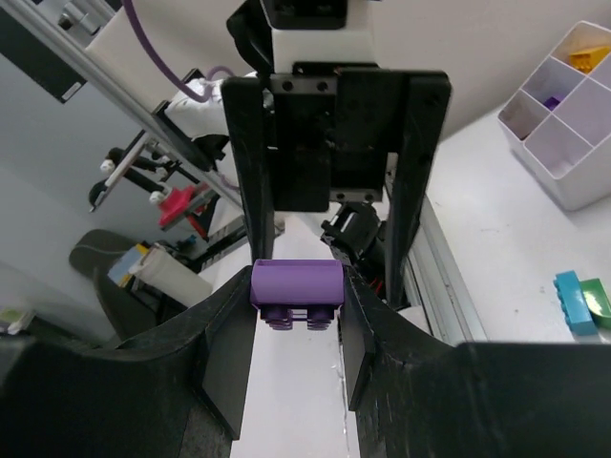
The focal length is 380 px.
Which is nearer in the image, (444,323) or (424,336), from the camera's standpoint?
(424,336)

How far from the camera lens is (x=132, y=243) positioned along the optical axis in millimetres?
2815

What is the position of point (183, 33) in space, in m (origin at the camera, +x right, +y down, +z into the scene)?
(-0.227, -0.336, 0.648)

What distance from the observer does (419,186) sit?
0.668ft

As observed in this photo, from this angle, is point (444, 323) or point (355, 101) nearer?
point (355, 101)

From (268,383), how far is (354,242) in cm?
30.5

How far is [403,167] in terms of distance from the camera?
203mm

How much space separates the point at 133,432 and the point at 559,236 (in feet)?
1.819

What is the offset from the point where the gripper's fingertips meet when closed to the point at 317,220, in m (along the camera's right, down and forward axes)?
(0.011, -0.027, 0.413)

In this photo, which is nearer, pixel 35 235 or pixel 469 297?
pixel 469 297

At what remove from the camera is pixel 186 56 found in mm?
671

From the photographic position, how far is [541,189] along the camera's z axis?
21.53 inches

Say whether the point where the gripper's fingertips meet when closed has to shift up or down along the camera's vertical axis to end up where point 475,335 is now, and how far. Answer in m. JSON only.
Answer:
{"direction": "down", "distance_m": 0.121}

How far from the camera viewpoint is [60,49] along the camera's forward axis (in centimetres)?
62.7

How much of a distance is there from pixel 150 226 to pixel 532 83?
2.726 meters

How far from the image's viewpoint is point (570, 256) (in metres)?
0.461

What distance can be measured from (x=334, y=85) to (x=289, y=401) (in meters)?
0.533

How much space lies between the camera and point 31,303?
237.6 cm

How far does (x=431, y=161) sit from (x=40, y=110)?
2583 mm

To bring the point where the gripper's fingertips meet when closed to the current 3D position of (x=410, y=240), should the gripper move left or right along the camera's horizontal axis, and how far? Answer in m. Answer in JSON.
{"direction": "right", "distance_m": 0.059}

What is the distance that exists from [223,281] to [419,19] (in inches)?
28.53

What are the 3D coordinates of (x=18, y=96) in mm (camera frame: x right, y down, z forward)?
(-1643, -722, 2060)

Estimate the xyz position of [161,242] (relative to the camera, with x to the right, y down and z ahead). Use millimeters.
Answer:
(-1169, 126, 2870)

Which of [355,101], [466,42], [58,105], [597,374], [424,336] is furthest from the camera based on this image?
[58,105]

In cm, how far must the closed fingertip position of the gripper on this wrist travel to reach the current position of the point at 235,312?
4.8

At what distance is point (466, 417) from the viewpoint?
0.107 feet

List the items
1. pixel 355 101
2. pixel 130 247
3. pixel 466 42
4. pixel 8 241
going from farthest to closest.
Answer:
pixel 130 247
pixel 8 241
pixel 466 42
pixel 355 101
